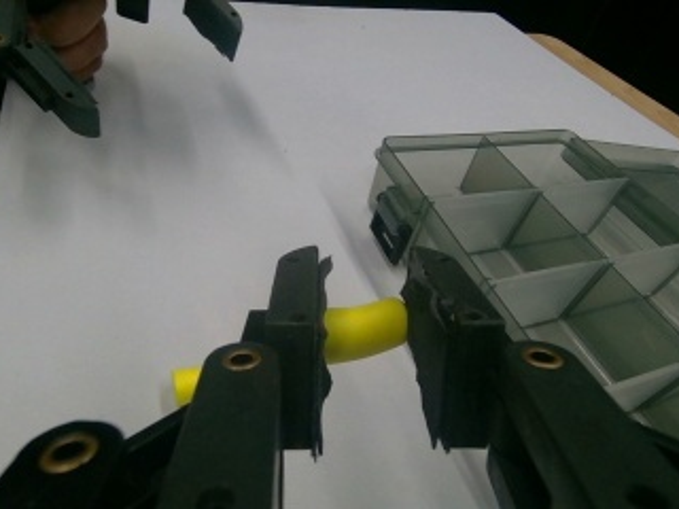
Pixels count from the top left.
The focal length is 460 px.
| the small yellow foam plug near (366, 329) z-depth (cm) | 9.4 |
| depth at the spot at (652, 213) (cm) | 24.1 |
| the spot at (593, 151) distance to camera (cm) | 26.7 |
